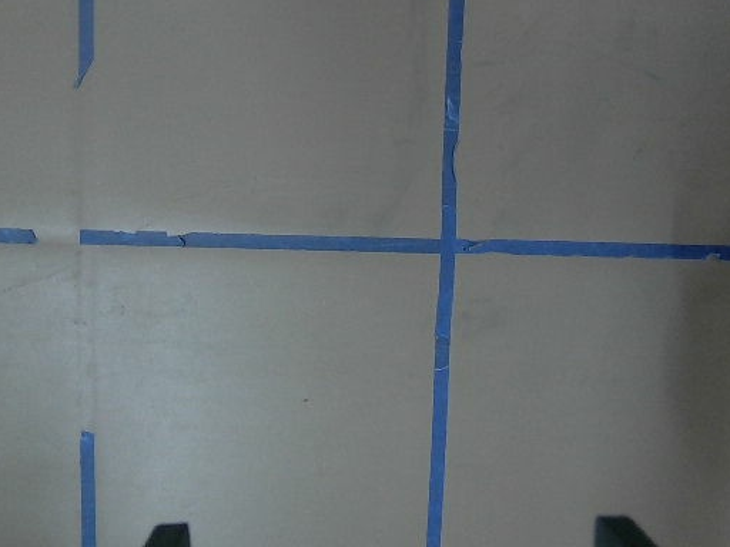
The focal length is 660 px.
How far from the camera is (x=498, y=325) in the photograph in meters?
0.454

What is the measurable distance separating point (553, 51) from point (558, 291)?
157 mm

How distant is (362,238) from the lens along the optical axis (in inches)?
17.63

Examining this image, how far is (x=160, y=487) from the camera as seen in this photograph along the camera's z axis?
458mm

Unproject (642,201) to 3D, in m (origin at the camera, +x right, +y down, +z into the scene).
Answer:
(0.184, -0.048, 0.450)

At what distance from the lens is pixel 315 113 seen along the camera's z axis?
441 mm

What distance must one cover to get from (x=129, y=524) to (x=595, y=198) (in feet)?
1.291

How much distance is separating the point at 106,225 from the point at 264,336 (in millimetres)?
131

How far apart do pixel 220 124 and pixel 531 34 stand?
0.211 meters

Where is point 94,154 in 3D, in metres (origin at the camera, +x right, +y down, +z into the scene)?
(-0.181, -0.080, 0.440)

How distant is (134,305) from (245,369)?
0.288ft

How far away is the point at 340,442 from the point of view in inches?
18.02

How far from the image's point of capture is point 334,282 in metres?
0.449

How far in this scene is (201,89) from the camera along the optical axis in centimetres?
43.9

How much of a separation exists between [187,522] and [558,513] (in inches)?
10.27

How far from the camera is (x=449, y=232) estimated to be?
449 mm

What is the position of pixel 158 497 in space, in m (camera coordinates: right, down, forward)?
(-0.145, 0.159, 0.458)

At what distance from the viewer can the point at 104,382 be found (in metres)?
0.451
